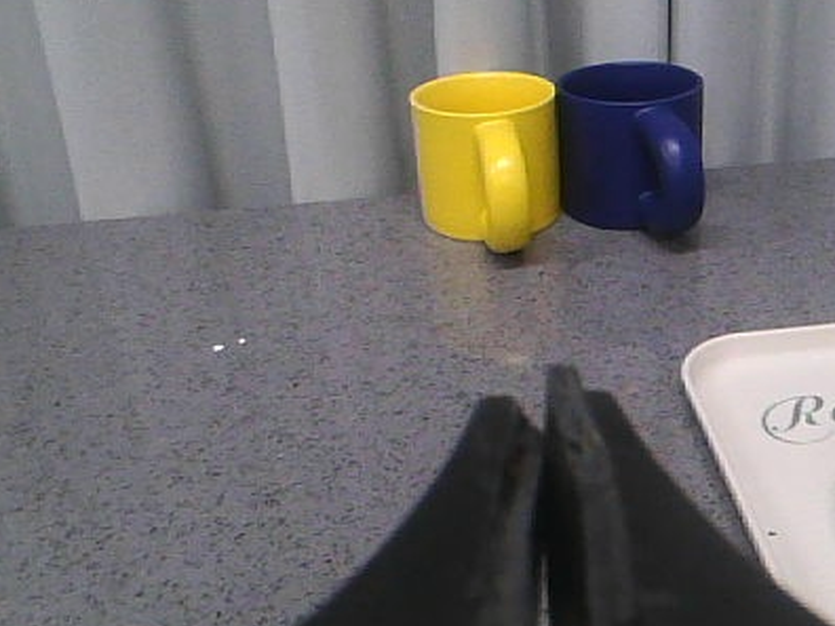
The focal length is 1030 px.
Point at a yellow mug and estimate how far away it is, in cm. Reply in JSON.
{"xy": [483, 125], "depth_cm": 57.9}
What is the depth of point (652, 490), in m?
0.094
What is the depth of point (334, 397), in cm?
47.1
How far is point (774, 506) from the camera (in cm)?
38.8
